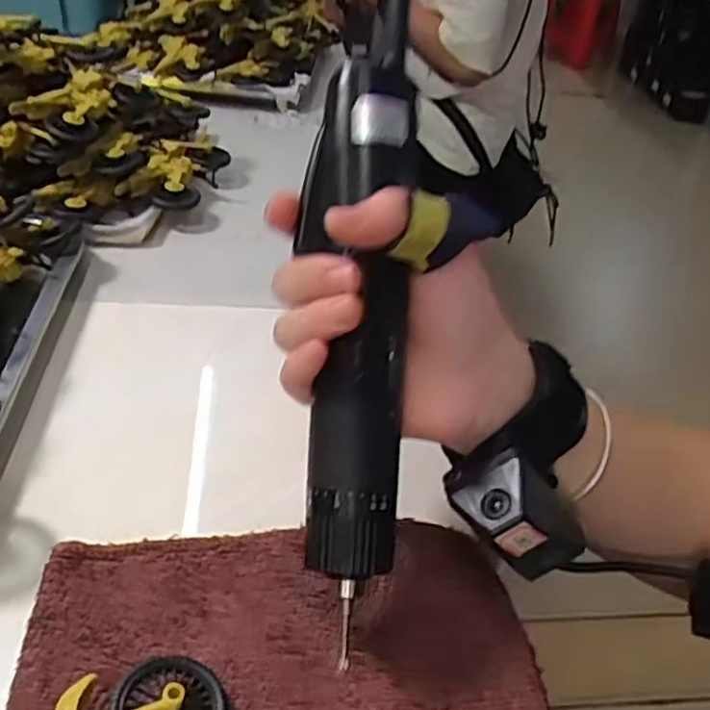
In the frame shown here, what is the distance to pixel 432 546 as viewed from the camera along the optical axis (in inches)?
12.53

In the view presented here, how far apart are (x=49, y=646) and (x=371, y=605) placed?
122mm

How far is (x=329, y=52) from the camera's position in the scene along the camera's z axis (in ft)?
2.94

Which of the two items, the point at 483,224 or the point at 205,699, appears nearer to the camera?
the point at 205,699

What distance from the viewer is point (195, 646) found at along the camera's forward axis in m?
0.28

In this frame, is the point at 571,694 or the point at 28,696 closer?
the point at 28,696

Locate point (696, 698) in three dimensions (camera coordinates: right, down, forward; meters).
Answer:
(0.501, 0.505, 1.081)

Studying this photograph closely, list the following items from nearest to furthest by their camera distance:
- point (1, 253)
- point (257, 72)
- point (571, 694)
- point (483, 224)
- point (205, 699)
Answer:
point (205, 699) → point (1, 253) → point (257, 72) → point (571, 694) → point (483, 224)

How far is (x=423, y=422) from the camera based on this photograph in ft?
0.96

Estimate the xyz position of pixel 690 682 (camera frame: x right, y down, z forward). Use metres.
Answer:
(0.492, 0.481, 1.081)

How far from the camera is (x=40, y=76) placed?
1.773ft

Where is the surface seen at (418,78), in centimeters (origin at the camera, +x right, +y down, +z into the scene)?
(9.2, -40.3, 107.1)

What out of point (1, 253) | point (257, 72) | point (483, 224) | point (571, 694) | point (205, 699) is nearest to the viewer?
point (205, 699)

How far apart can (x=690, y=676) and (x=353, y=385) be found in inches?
41.46

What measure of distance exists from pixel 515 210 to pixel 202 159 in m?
0.93

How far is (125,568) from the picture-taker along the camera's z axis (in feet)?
1.00

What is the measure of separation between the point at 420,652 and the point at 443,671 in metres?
0.01

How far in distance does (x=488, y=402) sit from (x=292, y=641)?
0.12 m

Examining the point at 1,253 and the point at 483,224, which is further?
the point at 483,224

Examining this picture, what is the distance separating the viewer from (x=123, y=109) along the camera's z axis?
560 millimetres

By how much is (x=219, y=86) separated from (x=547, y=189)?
2.901 ft

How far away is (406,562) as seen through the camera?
30.6cm

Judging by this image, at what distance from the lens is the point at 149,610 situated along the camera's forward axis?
0.958ft
